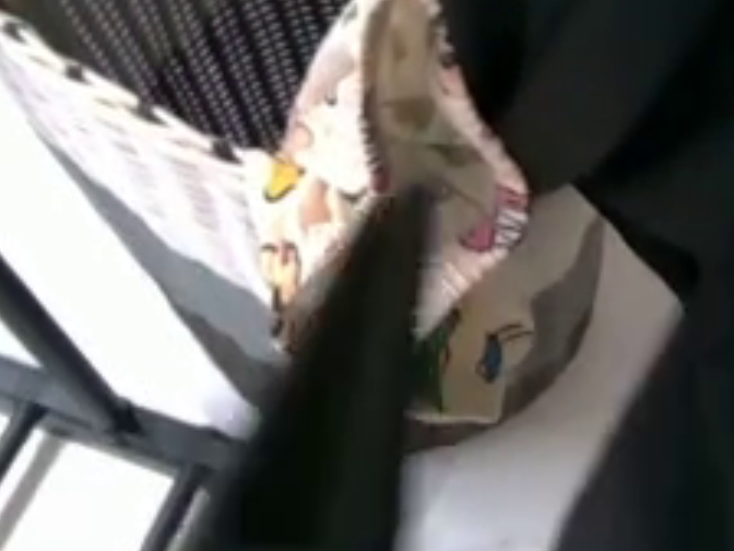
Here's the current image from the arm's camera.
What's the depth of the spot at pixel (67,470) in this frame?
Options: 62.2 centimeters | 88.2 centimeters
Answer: 88.2 centimeters
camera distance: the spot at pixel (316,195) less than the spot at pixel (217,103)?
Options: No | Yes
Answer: Yes
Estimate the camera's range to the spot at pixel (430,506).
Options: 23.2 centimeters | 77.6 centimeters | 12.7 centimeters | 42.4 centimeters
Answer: 77.6 centimeters
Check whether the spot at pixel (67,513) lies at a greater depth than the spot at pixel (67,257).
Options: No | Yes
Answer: No
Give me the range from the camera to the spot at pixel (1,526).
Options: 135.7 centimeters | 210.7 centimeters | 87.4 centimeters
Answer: 87.4 centimeters
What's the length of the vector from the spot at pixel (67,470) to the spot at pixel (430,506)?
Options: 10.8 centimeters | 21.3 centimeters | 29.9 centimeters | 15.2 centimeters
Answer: 29.9 centimeters
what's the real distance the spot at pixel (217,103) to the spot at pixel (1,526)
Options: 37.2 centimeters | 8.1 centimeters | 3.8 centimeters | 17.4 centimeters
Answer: 37.2 centimeters
